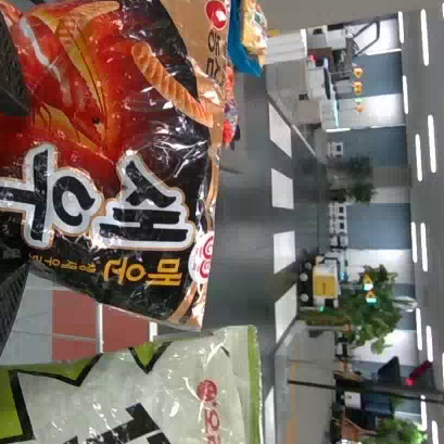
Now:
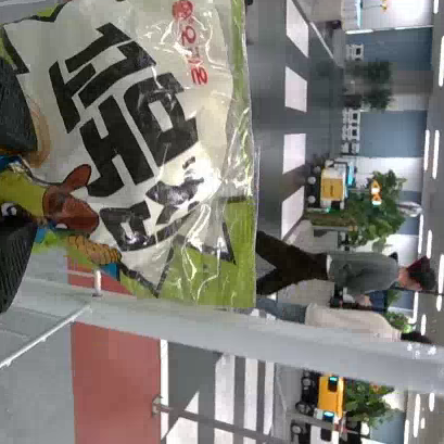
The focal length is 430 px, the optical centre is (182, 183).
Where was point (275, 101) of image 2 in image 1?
[262, 203]
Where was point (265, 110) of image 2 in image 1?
[254, 211]
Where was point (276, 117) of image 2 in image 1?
[264, 218]
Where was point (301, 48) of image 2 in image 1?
[284, 149]
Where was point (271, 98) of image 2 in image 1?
[260, 199]
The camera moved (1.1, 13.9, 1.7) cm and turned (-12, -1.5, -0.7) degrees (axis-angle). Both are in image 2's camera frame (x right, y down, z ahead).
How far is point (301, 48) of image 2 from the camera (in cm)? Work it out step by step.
In image 1: (284, 149)
Lens distortion: small
Corrected for the turn = (284, 149) rotated by (12, 1.5, 0.7) degrees = (301, 56)
Disparity in y = 56 - 48 = 8 px, too small to triangulate
Depth ≈ 666.5 cm
